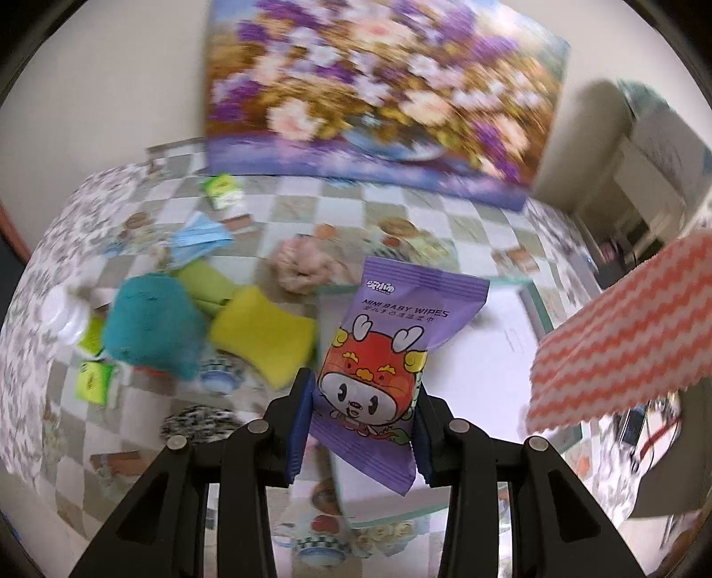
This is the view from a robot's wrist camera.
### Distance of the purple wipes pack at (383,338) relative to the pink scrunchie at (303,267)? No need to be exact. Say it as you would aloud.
eight inches

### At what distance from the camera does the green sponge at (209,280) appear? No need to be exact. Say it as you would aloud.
eleven inches

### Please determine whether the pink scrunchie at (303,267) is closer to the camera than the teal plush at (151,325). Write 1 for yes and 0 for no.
0

